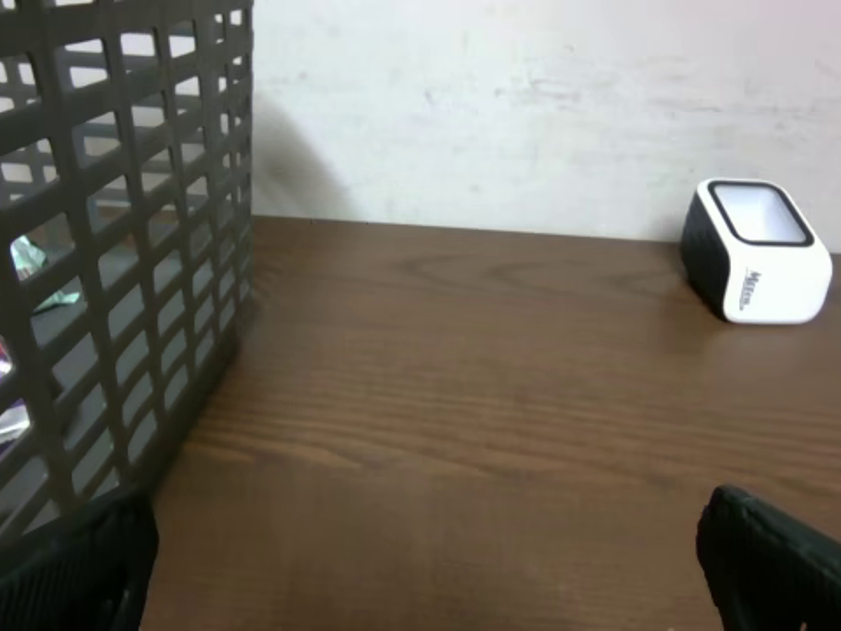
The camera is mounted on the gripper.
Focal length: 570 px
(1) can u tell if the grey basket at (x=58, y=114) is left or right of gripper
[a] left [b] right
Solution: a
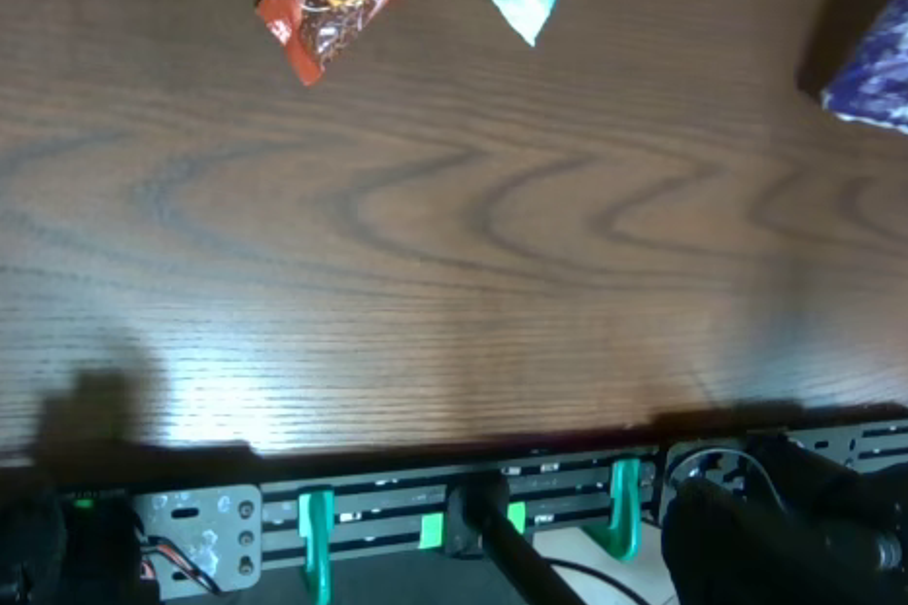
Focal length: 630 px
(2) can u tell if the red snack bag at (x=321, y=12) is left or right of gripper
[a] right [b] left
Solution: b
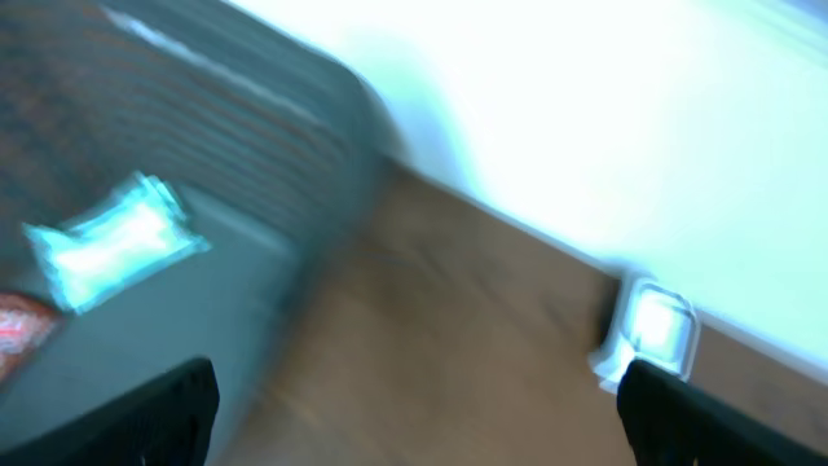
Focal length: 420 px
(3) can u tell if the red-brown packet at (x=30, y=319) is left or right of gripper
[a] right [b] left
Solution: b
